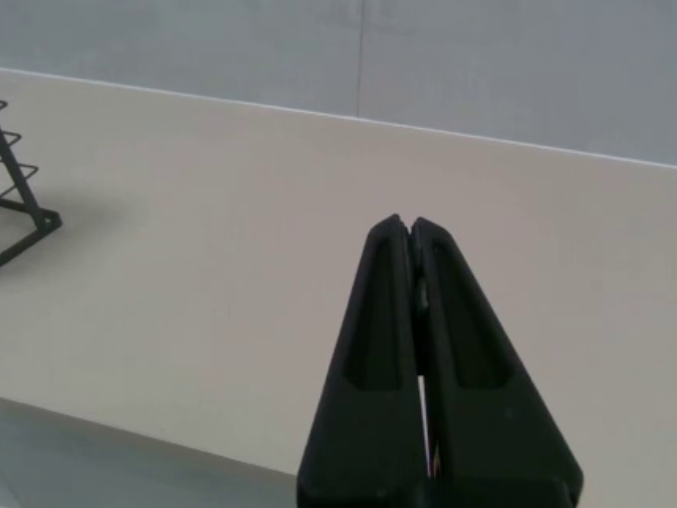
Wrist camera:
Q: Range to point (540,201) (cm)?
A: approximately 56 cm
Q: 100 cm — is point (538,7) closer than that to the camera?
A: yes
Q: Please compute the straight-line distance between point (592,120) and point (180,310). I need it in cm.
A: approximately 56 cm
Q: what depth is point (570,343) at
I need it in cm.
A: approximately 41 cm
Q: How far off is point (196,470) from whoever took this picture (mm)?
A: approximately 371 mm
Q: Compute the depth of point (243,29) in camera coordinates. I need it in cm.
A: approximately 72 cm
